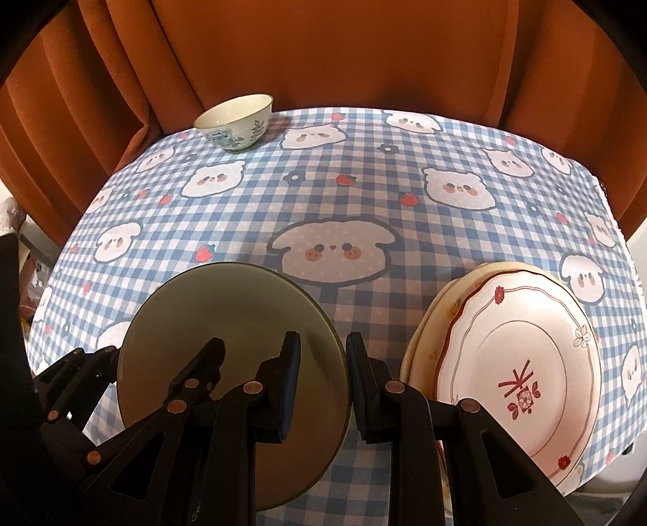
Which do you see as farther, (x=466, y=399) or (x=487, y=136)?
(x=487, y=136)

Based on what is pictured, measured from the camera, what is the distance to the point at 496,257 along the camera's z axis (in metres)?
0.21

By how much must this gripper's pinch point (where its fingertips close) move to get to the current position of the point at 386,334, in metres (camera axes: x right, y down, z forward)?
(0.050, 0.008, 0.060)

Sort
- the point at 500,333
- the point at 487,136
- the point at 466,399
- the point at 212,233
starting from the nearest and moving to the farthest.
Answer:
the point at 466,399 → the point at 500,333 → the point at 212,233 → the point at 487,136

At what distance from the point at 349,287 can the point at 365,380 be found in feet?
0.44

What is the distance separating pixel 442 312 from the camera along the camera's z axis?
0.15 meters

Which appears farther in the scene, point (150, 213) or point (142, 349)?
point (150, 213)

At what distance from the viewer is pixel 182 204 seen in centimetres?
29.5

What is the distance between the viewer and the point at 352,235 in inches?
9.43

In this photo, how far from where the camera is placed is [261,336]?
14.0 centimetres

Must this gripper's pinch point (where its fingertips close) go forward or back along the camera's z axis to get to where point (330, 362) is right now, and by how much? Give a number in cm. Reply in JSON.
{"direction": "back", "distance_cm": 2.2}

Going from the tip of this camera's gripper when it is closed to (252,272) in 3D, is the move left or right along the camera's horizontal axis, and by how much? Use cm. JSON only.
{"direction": "left", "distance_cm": 3.7}

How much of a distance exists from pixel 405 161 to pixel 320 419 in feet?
1.04

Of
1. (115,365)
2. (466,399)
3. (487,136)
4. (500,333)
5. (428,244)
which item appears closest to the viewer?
(466,399)

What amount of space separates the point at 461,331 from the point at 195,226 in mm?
290

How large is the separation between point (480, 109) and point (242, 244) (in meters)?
0.47

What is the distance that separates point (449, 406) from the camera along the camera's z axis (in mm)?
69

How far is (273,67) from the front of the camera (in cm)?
32.0

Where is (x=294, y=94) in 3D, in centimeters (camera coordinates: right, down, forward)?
(-5.2, -34.2, 37.4)

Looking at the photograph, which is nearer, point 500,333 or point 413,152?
point 500,333

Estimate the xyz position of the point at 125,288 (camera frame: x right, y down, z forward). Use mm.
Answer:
(-240, 13, 234)

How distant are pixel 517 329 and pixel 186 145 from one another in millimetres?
570

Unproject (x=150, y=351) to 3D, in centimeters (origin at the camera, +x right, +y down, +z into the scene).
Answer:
(-9.9, 4.3, 11.5)

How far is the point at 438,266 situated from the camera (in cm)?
21.4

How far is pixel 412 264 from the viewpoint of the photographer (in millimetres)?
218

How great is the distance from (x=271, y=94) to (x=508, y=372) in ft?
1.76

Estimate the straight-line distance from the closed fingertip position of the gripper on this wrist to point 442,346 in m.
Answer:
0.07
